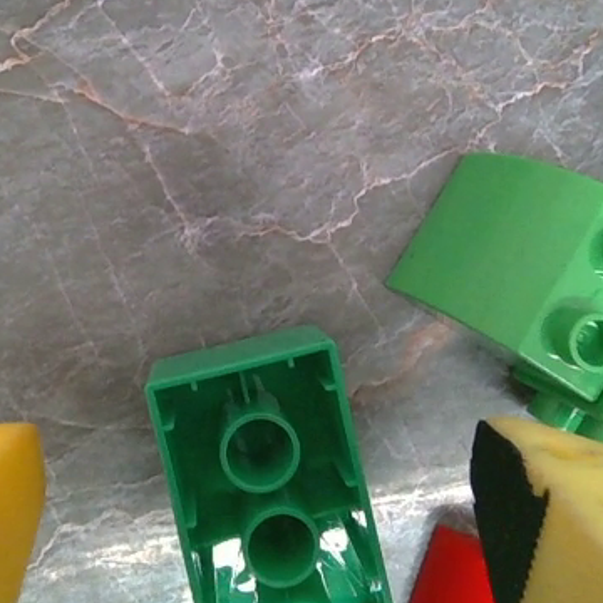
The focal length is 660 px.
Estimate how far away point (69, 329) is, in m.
0.13
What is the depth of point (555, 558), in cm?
6.8
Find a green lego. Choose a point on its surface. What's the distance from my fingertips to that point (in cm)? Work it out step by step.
Where the fingertips would meet: at (251, 455), depth ≈ 9.4 cm
Green lego: at (248, 414), depth ≈ 10.5 cm
Ahead = object depth − fingertip depth = 10.5 − 9.4 = 1.1 cm
Right of the fingertips ≈ 0.0 cm
Down from the fingertips ≈ -0.2 cm
Straight-line distance = √(ahead² + right² + down²) = √(1.1² + 0.0² + (-0.2)²) = 1.1 cm
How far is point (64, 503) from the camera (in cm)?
12.6
